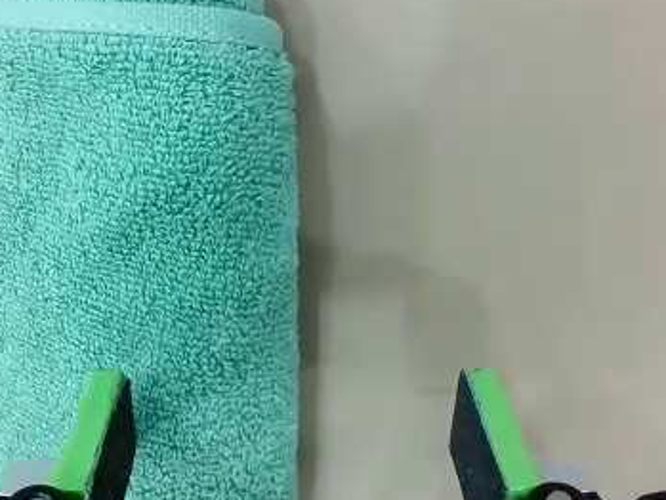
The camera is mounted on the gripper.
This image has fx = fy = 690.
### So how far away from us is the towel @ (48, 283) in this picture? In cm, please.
15.8 cm.

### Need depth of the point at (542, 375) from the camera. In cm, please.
16.2 cm.

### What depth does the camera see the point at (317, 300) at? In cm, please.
17.2 cm.

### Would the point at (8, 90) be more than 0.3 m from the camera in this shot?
No.

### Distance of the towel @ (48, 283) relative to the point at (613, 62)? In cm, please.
14.1 cm.

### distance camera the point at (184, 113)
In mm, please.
142 mm.

